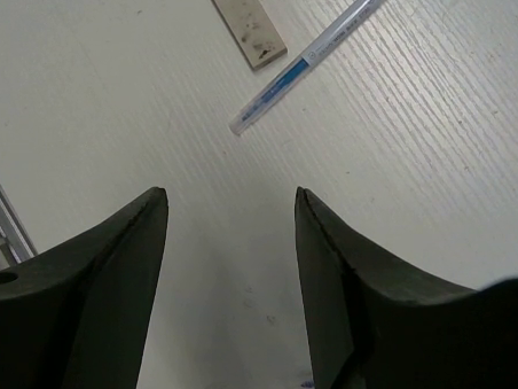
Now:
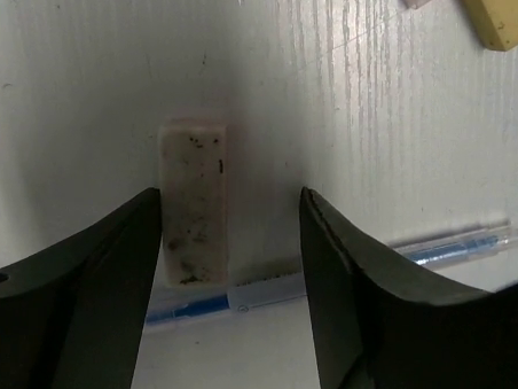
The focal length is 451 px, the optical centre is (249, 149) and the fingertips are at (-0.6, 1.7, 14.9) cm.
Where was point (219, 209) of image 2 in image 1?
[256, 4]
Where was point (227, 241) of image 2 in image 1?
[270, 20]
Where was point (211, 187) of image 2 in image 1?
out of view
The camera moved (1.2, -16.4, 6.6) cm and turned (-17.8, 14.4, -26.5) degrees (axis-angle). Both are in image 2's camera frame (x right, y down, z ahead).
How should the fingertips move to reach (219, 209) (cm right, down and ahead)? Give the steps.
Match in image 1: (256, 4)
Lens distortion: small
Without the rotation = (256, 4) rotated by (17.8, -14.4, 26.5) degrees = (248, -177)
Disparity in y = -177 - 209 = -386 px
Pixels from centre = -177 - 149 = -326 px
Depth = (focal length * move down - pixels from centre * move ahead) / disparity = (451 * (-16.4) - (-326) * 6.6) / (-386) = (-7396.4 - (-2151.6)) / (-386) = -5244.8 / (-386) = 13.6 cm
Right of the camera = (x - centre x) * depth / focal length = (219 - 249) * 13.6 / 451 = -0.9 cm
Down from the camera = (y - centre y) * depth / focal length = (209 - 149) * 13.6 / 451 = 1.8 cm
Offset = (right, down, depth) - fingertips = (-0.9, 1.8, 13.6) - (-0.6, 1.7, 14.9) = (-0.3, 0.1, -1.3) cm
Would closing now pinch that exact spot? yes
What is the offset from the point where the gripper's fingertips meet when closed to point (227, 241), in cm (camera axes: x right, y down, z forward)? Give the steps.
Match in image 1: (270, 20)
Lens distortion: small
Without the rotation = (270, 20) rotated by (17.8, -14.4, 26.5) degrees = (254, -148)
Disparity in y = -148 - 241 = -389 px
Pixels from centre = -148 - 149 = -297 px
Depth = (focal length * move down - pixels from centre * move ahead) / disparity = (451 * (-16.4) - (-297) * 6.6) / (-389) = (-7396.4 - (-1960.2)) / (-389) = -5436.2 / (-389) = 14.0 cm
Right of the camera = (x - centre x) * depth / focal length = (227 - 249) * 14.0 / 451 = -0.7 cm
Down from the camera = (y - centre y) * depth / focal length = (241 - 149) * 14.0 / 451 = 2.9 cm
Offset = (right, down, depth) - fingertips = (-0.7, 2.9, 14.0) - (-0.6, 1.7, 14.9) = (-0.1, 1.2, -0.9) cm
Would closing now pinch that exact spot? yes
